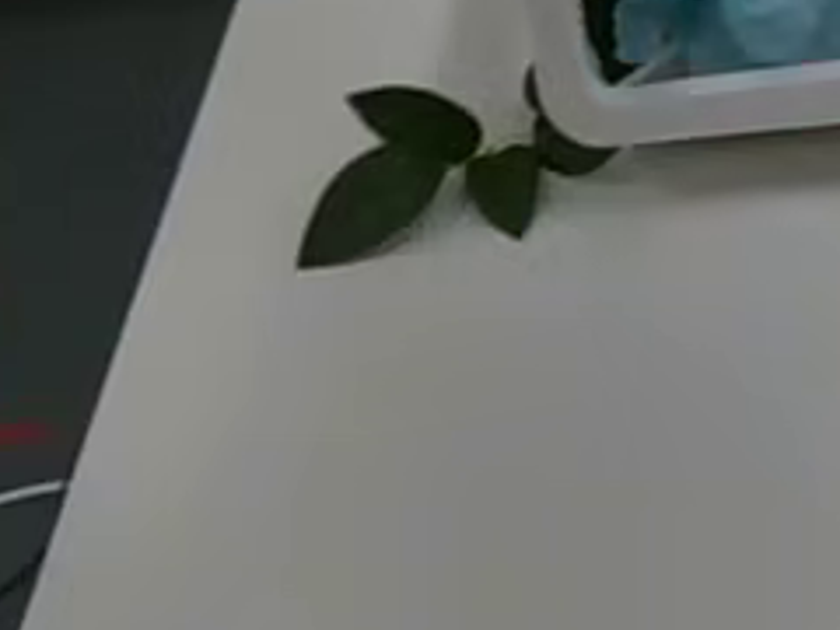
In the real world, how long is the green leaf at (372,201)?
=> roughly 6.7 cm
